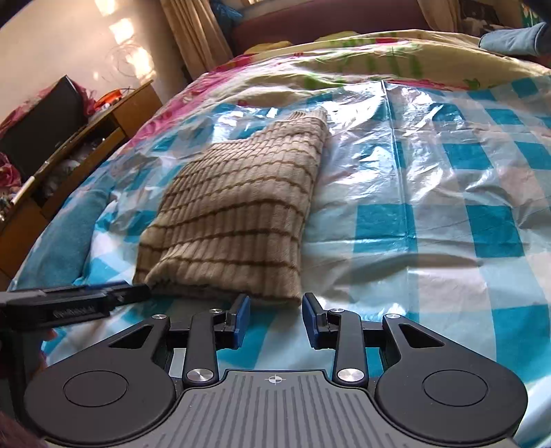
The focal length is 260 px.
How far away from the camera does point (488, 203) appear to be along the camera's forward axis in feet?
0.605

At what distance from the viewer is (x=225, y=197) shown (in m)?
0.241

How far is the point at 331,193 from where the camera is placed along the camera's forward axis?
0.262 metres

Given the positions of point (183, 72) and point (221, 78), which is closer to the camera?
point (221, 78)

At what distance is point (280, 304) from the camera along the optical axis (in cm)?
19.9

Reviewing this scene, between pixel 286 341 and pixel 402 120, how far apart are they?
1.065 ft

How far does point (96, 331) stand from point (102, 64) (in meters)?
2.074

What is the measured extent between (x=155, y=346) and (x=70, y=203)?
809 millimetres

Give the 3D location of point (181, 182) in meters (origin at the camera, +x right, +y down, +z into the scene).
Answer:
(-0.120, -0.070, 0.303)

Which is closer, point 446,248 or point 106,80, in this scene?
point 446,248

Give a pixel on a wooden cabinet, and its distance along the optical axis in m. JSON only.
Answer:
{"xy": [79, 138], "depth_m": 0.938}

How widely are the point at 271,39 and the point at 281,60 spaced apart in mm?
1263

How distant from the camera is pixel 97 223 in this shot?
0.385 m

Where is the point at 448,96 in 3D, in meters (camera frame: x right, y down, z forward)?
(0.299, -0.248, 0.323)

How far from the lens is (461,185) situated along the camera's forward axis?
208 mm

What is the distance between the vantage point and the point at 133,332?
74 mm

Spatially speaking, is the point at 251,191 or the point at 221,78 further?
the point at 221,78

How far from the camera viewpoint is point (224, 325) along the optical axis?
0.094 m
